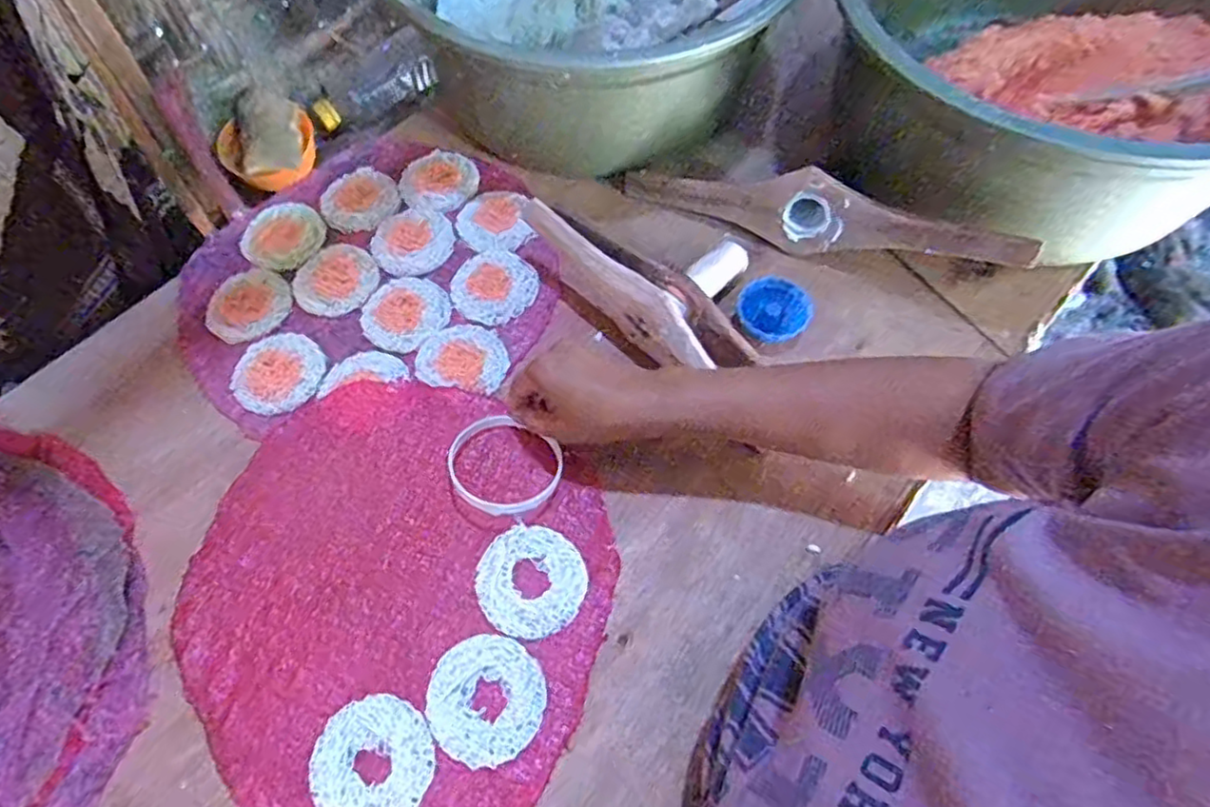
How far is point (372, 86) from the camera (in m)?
0.832
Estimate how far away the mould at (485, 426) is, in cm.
53.3
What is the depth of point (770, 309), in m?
0.585
